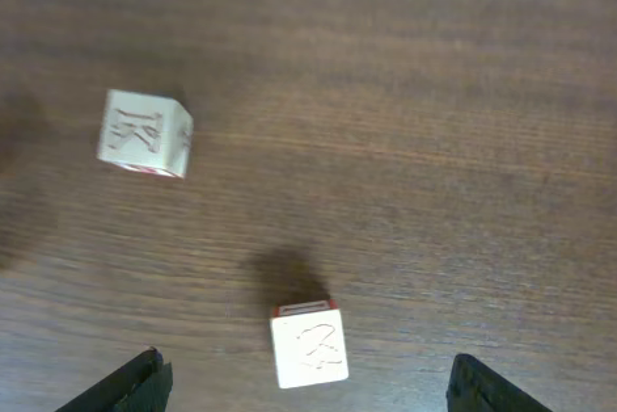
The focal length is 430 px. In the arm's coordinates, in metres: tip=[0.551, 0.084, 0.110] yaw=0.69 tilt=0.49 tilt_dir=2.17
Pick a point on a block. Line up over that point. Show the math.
Block: pixel (307, 331)
Going straight down, the gripper lands at: (295, 313)
Gap right in the picture ≈ 0.005 m
Gap up in the picture ≈ -0.008 m
Picture right, in the arm's axes = (cos(yaw), sin(yaw)) = (cos(0.69), sin(0.69)) = (0.771, 0.637)
Picture up, in the arm's axes = (-sin(yaw), cos(yaw)) = (-0.637, 0.771)
Move = gap right · picture right + gap up · picture up = 0.005 · (0.771, 0.637) + (-0.008) · (-0.637, 0.771) = (0.009, -0.003) m
New position = tip + move = (0.551, 0.084) + (0.009, -0.003) = (0.560, 0.081) m
Length of the move = √(0.009² + (-0.003)²) = 0.009 m
Lined up to begin with (within 0.02 m)? 0.009 < 0.02, so yes
